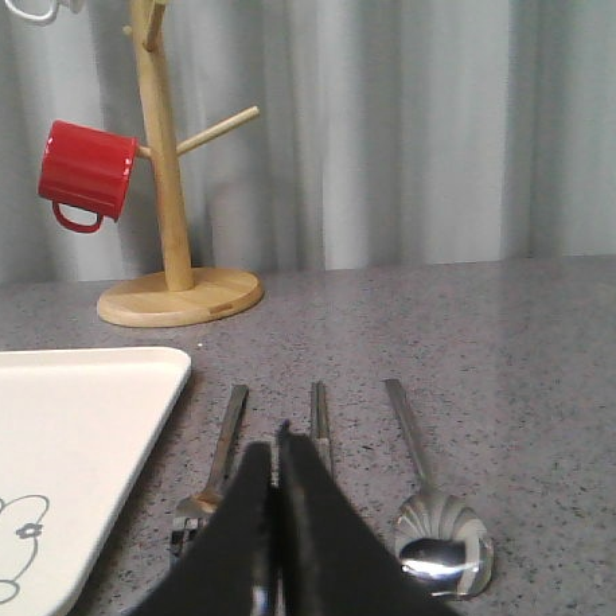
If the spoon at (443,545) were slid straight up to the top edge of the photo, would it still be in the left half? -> no
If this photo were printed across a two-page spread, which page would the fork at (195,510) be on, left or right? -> left
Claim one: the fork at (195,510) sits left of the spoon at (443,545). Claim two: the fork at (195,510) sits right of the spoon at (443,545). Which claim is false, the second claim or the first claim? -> the second claim
